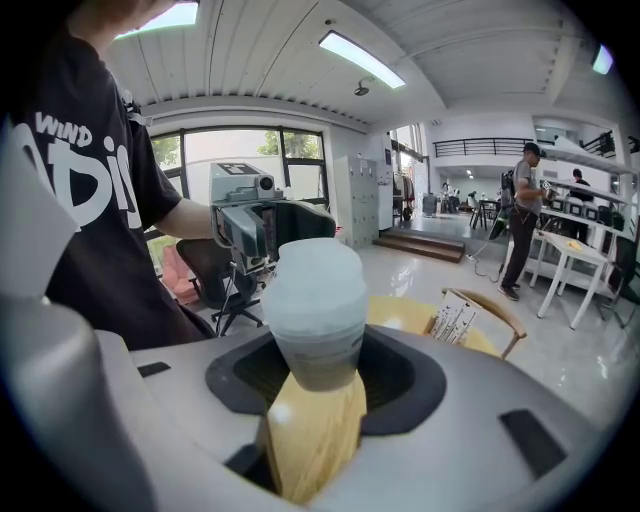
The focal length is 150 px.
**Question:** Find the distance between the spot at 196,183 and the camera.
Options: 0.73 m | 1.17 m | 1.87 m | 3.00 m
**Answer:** 1.87 m

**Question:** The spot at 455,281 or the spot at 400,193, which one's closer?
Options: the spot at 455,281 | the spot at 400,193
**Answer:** the spot at 455,281

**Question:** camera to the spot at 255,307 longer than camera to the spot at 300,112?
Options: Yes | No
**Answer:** No

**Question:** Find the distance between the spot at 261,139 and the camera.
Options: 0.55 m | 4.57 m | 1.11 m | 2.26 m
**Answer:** 2.26 m

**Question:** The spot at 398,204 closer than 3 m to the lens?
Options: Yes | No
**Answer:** No

